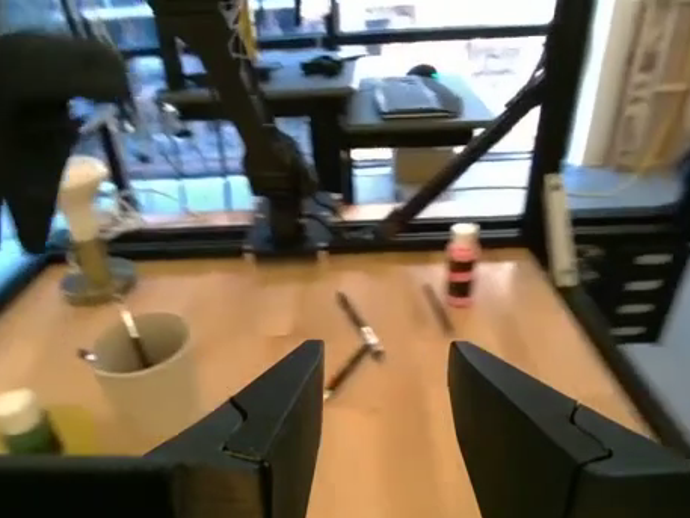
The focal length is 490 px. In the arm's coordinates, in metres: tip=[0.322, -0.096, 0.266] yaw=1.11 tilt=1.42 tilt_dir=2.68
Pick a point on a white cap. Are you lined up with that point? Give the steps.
White cap: at (14, 407)
Where the gripper would land if lowered vertically: below the image
Gap right in the image ≈ -0.242 m
Gap up in the image ≈ 0.170 m
Image right, in the arm's axes = (cos(yaw), sin(yaw)) = (cos(1.11), sin(1.11)) = (0.445, 0.896)
Image up, in the arm's axes = (-sin(yaw), cos(yaw)) = (-0.896, 0.445)
Move = gap right × image right + gap up × image up = -0.242 × (0.445, 0.896) + 0.170 × (-0.896, 0.445) = (-0.260, -0.141) m
Goal = tip + move = (0.322, -0.096) + (-0.260, -0.141) = (0.062, -0.237) m
Distance to move = √((-0.260)² + (-0.141)²) = 0.296 m
Lined up (within 0.02 m)? 0.296 ≥ 0.02, so no
